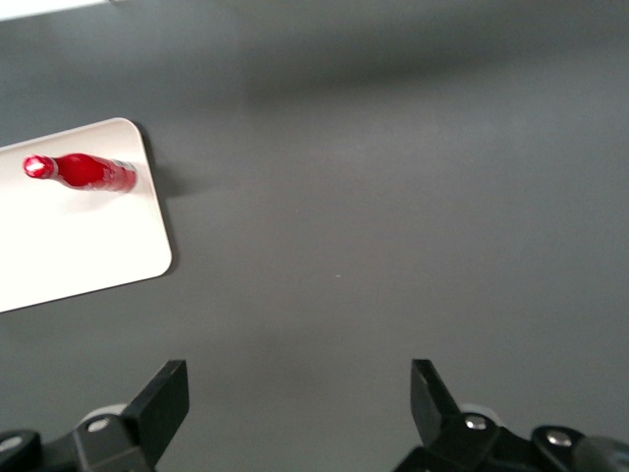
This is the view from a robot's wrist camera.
[request] Report the depth value at pixel (488, 124).
[reply] 605 mm
[request] Work out how far pixel (253, 339) is from the camera's viewpoint.
[reply] 649 mm
[request] what is distance of pixel (449, 263) to the camera
[reply] 626 mm
[request] Estimate how far from the lens pixel (123, 142) is.
[reply] 627 mm
